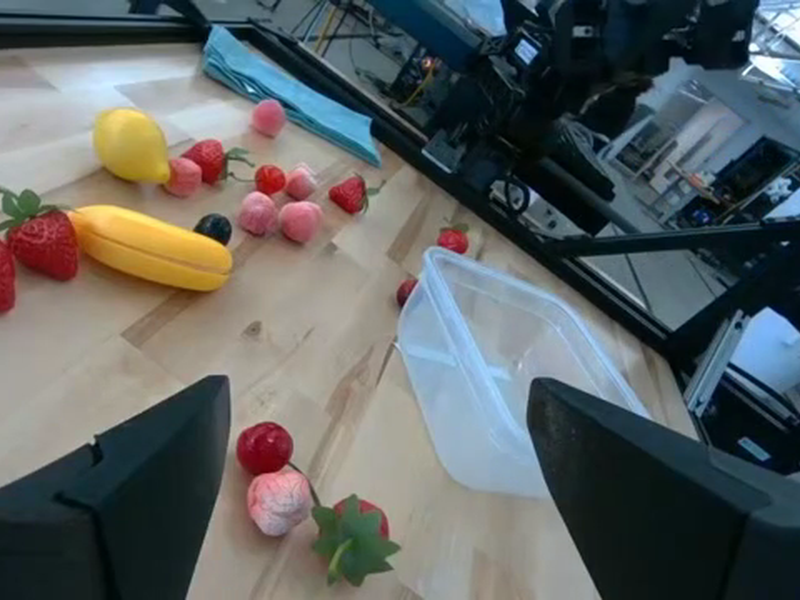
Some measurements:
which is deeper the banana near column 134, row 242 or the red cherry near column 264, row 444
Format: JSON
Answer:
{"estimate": "banana"}
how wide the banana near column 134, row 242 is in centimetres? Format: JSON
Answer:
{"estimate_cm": 3.7}
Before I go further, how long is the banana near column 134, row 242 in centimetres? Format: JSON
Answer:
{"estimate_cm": 10.1}
